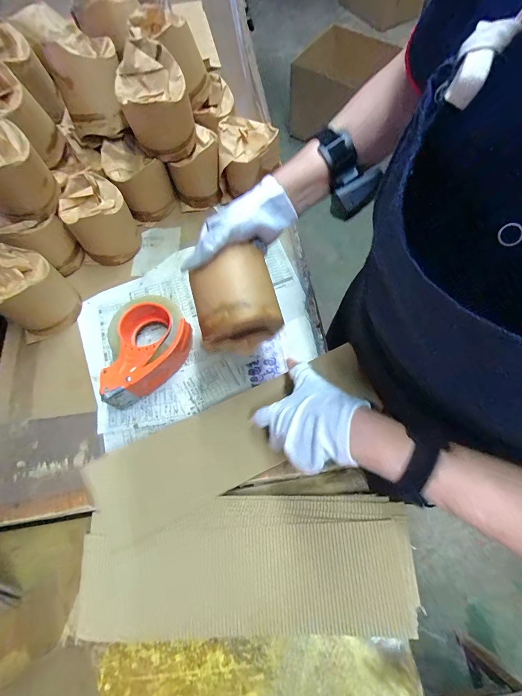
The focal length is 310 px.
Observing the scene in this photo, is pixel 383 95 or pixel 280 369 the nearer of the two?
pixel 383 95

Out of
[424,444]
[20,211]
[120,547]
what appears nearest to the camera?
[424,444]

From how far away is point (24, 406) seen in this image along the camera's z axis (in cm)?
48.9

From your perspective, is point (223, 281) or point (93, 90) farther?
point (93, 90)

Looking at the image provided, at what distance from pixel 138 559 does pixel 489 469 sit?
399mm

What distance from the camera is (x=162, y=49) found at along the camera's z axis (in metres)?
0.46

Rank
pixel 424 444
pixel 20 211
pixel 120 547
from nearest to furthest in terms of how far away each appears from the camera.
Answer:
pixel 424 444, pixel 120 547, pixel 20 211

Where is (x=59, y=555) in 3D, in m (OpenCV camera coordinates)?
(-0.270, 0.278, 0.416)

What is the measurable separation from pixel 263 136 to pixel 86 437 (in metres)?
0.59

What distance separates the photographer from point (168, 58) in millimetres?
464

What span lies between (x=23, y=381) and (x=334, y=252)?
62.52 inches

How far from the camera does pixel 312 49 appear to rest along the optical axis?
1952 mm

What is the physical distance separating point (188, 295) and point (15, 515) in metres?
0.41

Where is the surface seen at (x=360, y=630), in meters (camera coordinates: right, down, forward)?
(0.111, 0.317, 0.348)

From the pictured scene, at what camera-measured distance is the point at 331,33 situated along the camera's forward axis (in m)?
2.02

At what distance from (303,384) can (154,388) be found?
0.24m

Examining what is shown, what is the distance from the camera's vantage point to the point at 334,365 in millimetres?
408

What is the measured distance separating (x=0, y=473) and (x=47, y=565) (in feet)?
0.49

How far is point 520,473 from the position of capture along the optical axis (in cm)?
24.8

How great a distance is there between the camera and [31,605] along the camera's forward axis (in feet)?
1.30

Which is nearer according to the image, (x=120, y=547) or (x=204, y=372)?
(x=120, y=547)

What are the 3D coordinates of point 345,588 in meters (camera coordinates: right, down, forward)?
(0.101, 0.285, 0.369)

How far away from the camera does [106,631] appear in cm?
36.1
